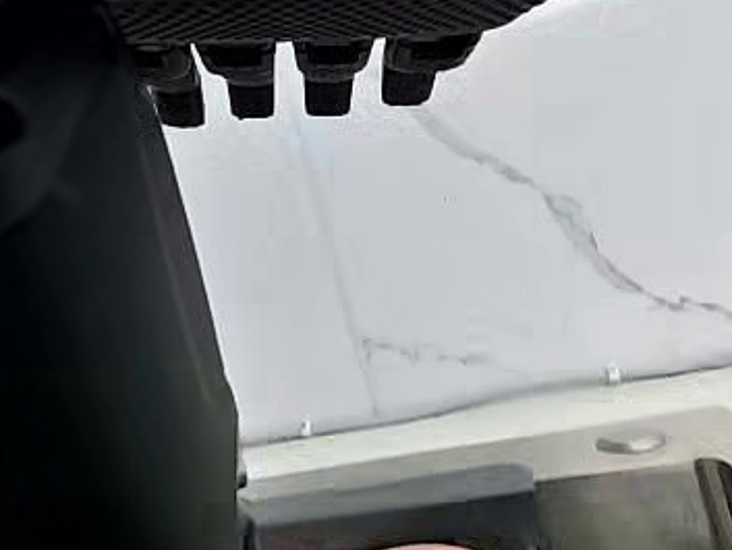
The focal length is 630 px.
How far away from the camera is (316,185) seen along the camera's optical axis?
0.47 metres

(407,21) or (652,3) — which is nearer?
(407,21)

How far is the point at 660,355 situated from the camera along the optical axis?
0.44m

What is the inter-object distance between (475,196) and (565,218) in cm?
5.9

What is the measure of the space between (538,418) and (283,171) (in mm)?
243

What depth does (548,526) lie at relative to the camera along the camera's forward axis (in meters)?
0.27

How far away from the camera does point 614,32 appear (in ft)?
1.45

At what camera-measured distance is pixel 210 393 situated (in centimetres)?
7.3

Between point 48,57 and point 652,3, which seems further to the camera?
point 652,3

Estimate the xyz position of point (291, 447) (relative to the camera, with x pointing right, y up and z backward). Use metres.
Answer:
(-0.055, -0.123, -0.470)

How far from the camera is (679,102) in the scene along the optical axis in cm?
43.7

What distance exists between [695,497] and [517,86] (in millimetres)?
290

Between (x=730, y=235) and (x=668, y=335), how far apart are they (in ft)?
0.24

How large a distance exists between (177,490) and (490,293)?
1.316ft

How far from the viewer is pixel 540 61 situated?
44.7 cm

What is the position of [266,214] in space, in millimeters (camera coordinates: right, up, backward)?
(-75, 45, -472)

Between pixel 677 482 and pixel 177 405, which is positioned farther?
pixel 677 482

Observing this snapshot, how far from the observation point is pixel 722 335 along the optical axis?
0.44 meters

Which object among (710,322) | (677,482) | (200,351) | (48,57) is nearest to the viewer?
(48,57)

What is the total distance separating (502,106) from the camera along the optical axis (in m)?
0.45

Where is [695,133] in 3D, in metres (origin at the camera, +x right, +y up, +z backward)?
(0.210, 0.092, -0.436)

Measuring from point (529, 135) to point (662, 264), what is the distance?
0.12 meters

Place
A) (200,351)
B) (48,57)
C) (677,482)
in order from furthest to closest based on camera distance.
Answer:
(677,482) > (200,351) > (48,57)
